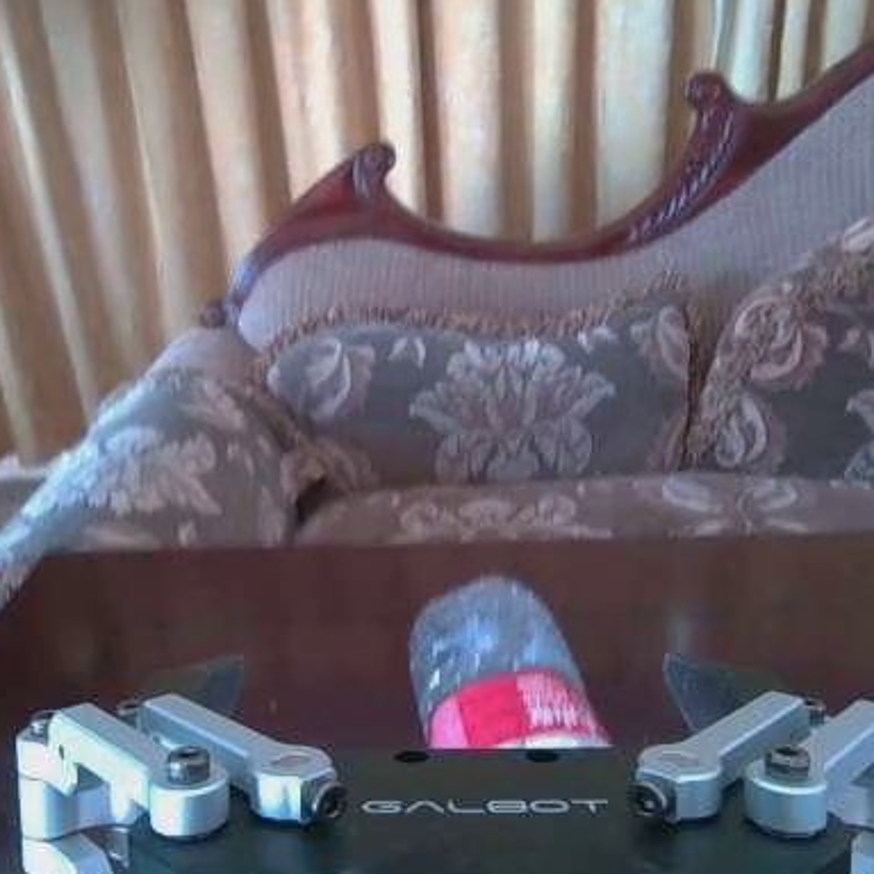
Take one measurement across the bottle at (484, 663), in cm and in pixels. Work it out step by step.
True size ≈ 6.5 cm
Opposite edges: (410, 665), (574, 661)
Size in the image = √((574 − 410)² + (665 − 661)²) = 164 px
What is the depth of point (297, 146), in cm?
207.7
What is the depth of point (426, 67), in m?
1.98
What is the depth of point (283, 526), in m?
1.32
